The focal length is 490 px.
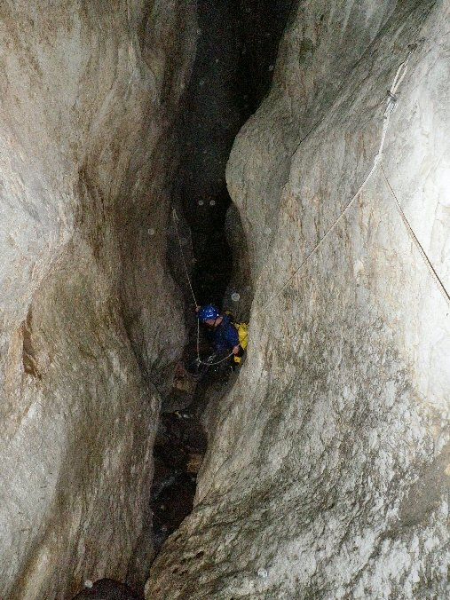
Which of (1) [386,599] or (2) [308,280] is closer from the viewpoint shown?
(1) [386,599]

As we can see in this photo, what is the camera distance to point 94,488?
6.01m

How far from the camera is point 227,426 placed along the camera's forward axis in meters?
6.70

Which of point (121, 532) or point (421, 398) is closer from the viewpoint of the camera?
point (421, 398)

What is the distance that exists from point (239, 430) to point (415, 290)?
352cm

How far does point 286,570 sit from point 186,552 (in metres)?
1.39

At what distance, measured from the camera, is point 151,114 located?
26.3 ft

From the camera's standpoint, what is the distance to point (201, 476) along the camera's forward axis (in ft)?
22.5

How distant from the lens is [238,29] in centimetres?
1213

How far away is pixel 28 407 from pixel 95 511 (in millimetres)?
2193

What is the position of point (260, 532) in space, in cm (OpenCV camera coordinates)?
(32, 207, 434)

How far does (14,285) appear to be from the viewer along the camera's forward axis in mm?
4227

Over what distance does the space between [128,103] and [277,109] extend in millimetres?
2510

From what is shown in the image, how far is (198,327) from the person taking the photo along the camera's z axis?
10680 mm

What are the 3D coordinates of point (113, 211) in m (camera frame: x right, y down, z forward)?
(-1.72, -1.36, 7.47)

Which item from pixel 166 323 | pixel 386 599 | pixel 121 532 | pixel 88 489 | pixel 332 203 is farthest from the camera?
pixel 166 323

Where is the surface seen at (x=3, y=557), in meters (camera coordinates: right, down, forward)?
(-1.86, 2.17, 4.09)

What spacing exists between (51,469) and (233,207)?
7.87m

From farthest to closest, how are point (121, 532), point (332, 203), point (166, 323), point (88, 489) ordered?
point (166, 323), point (121, 532), point (88, 489), point (332, 203)

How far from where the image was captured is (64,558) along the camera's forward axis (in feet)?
17.1

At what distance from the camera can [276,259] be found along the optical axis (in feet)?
20.6

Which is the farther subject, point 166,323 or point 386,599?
point 166,323

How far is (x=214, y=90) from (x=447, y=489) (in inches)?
454
